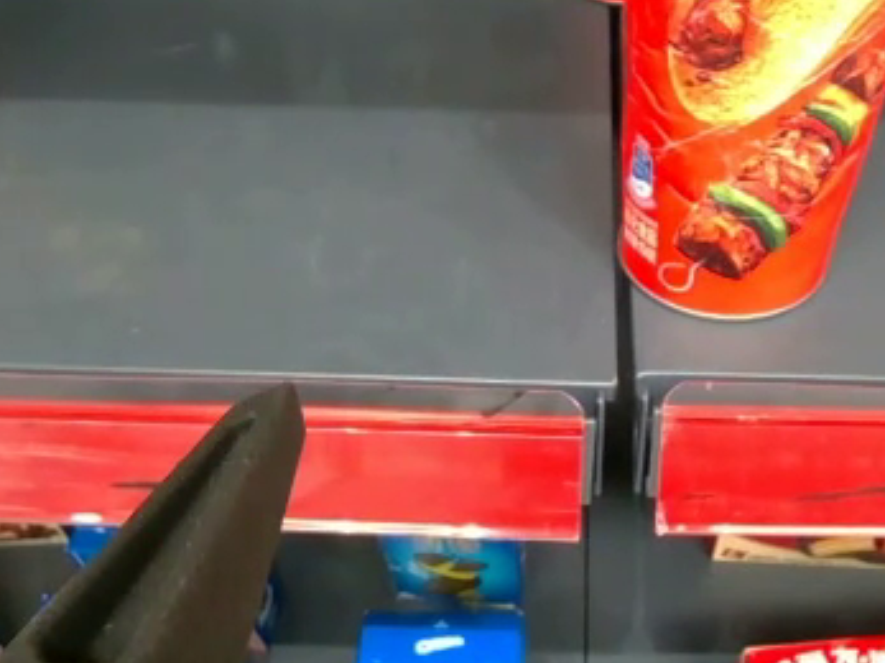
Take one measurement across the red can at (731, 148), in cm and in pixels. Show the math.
Physical span ≈ 6.2 cm
Edges: (623, 146), (865, 151)
Span in pixels = √((865 − 623)² + (151 − 146)²) = 242 px
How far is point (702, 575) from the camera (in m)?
0.564
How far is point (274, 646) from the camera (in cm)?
53.6
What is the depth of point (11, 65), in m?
0.338
